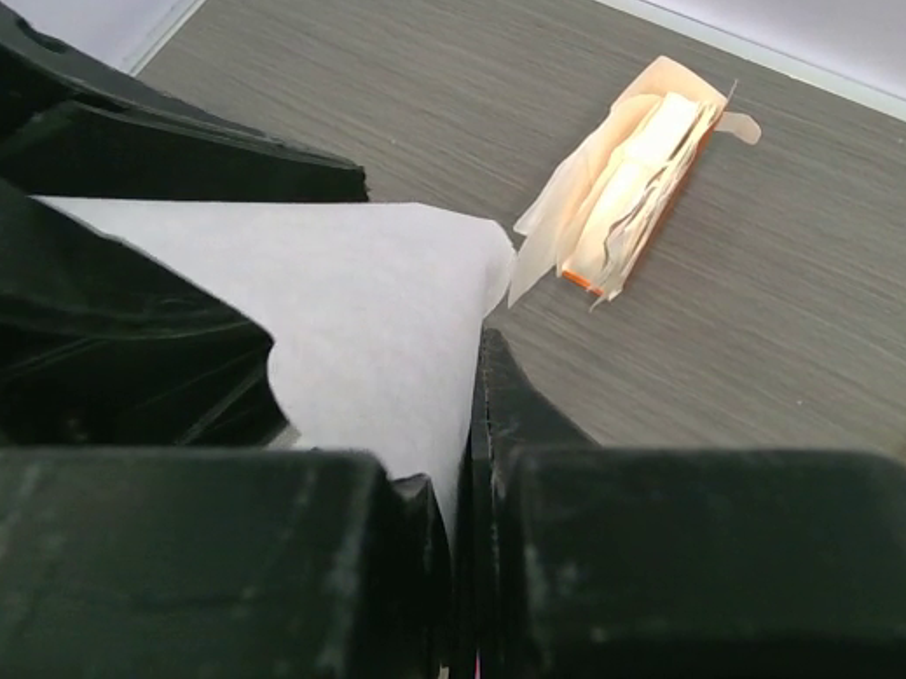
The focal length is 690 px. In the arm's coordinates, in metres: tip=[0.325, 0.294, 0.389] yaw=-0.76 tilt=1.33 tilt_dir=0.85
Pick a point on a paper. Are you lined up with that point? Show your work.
Paper: at (604, 199)
Where the gripper would land if lowered straight down: (542, 517)
Gap right in the picture ~ 0.053 m
Gap up in the picture ~ 0.200 m
Picture right, in the arm's axes = (cos(yaw), sin(yaw)) = (cos(-0.76), sin(-0.76)) = (0.725, -0.689)
Picture up, in the arm's axes = (-sin(yaw), cos(yaw)) = (0.689, 0.725)
Move = gap right * picture right + gap up * picture up = 0.053 * (0.725, -0.689) + 0.200 * (0.689, 0.725) = (0.176, 0.108) m
New position = tip + move = (0.325, 0.294) + (0.176, 0.108) = (0.501, 0.402) m
Length of the move = sqrt(0.176**2 + 0.108**2) = 0.206 m
Lined up (within 0.02 m)? 0.206 >= 0.02, so no
